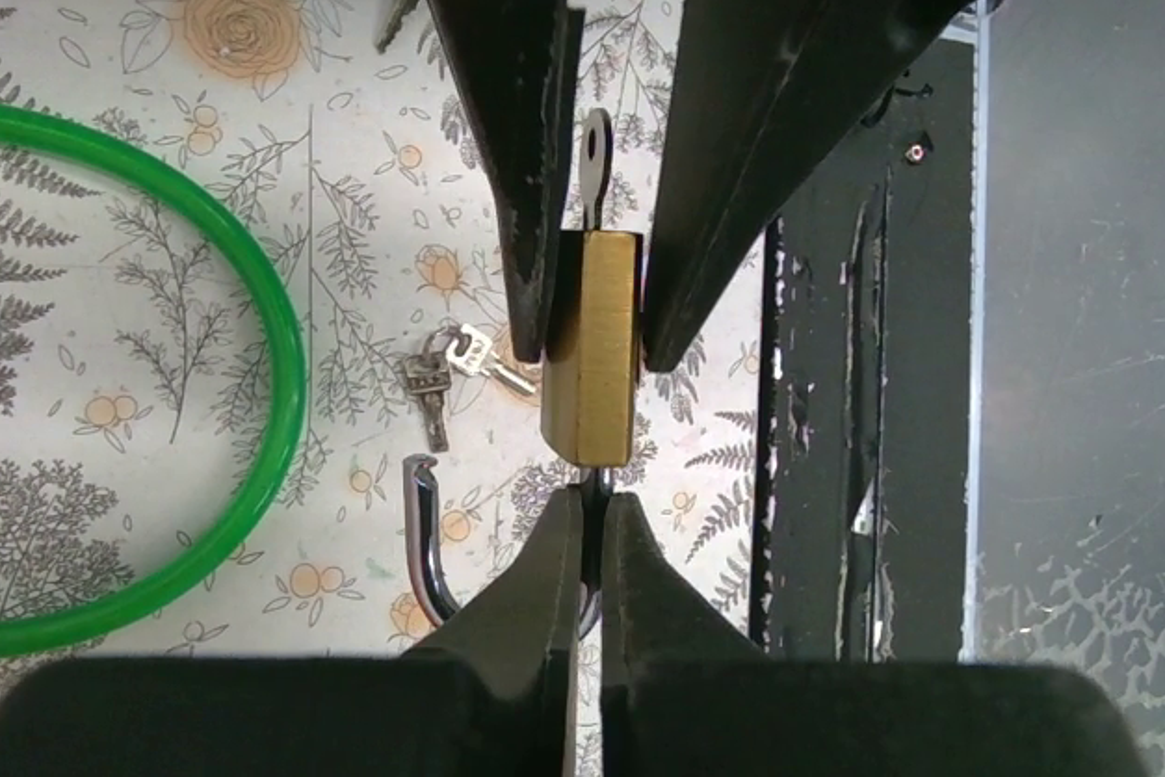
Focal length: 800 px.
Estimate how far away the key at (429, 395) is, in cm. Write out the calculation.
Actual size ~ 4.2 cm
Opposite edges: (422, 350), (439, 452)
Size in pixels = sqrt((439 - 422)**2 + (452 - 350)**2) = 103 px
Distance from the camera = focal length * actual size / size in pixels = 800 * 4.2 / 103 = 32.6 cm
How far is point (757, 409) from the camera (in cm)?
38.2
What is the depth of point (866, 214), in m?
0.402
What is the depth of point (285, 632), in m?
0.303
